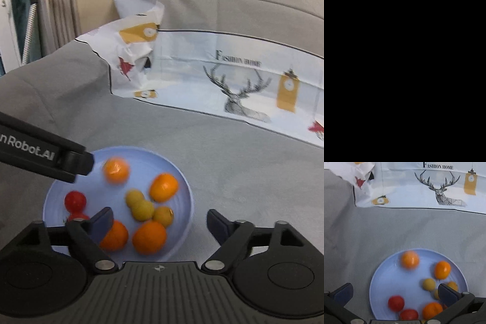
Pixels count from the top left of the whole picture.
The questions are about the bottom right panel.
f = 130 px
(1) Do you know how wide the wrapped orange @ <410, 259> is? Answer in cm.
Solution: 4.1 cm
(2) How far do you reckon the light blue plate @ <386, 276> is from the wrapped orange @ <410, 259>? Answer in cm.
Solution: 6.0 cm
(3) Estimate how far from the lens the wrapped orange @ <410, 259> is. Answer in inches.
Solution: 10.5 in
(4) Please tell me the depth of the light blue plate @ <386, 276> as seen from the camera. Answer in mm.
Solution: 264 mm
